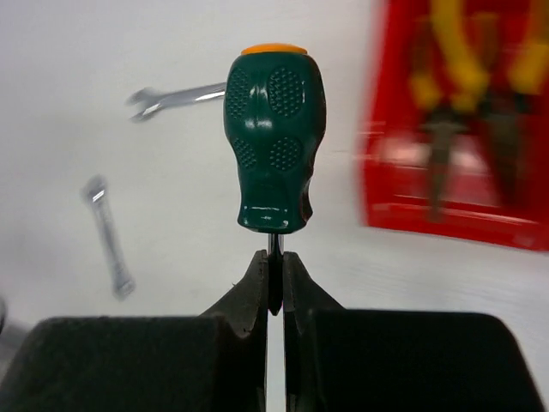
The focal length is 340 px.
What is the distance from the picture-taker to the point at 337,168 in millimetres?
295

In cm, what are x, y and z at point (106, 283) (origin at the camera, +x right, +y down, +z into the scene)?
(-20.7, 9.1, 40.3)

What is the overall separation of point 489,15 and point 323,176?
0.540 feet

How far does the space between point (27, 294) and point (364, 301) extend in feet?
1.504

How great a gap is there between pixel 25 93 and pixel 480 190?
560 millimetres

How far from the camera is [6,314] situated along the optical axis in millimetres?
479

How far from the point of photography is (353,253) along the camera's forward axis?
0.953 ft

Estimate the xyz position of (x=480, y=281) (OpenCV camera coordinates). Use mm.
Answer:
(154, 56, 254)

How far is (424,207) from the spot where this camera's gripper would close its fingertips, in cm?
13.0

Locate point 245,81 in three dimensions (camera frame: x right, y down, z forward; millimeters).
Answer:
(-10, -40, 106)

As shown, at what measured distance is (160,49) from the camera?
0.370 metres

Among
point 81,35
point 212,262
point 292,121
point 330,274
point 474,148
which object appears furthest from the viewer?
point 81,35

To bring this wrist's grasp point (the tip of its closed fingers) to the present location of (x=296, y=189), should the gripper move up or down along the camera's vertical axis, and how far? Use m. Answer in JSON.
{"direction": "up", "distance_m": 0.030}

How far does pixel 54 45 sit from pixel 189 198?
296mm

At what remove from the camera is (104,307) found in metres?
0.404

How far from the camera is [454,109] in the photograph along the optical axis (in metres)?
0.228

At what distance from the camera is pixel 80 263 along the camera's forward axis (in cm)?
42.0

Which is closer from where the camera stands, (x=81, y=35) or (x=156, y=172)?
(x=156, y=172)

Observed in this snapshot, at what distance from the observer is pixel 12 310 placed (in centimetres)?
47.4

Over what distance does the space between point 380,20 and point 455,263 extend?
20.9cm

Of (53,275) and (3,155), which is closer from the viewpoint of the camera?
(53,275)

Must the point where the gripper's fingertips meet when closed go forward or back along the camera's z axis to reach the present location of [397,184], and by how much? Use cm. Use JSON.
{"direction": "forward", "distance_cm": 8.7}

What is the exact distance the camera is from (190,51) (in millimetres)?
354

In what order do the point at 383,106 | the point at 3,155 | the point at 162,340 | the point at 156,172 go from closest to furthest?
the point at 162,340 < the point at 383,106 < the point at 156,172 < the point at 3,155

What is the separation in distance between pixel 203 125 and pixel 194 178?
5.6 centimetres

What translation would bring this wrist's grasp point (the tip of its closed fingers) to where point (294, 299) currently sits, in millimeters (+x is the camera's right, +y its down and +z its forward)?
(6, 1, -58)

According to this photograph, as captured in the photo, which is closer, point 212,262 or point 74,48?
point 212,262
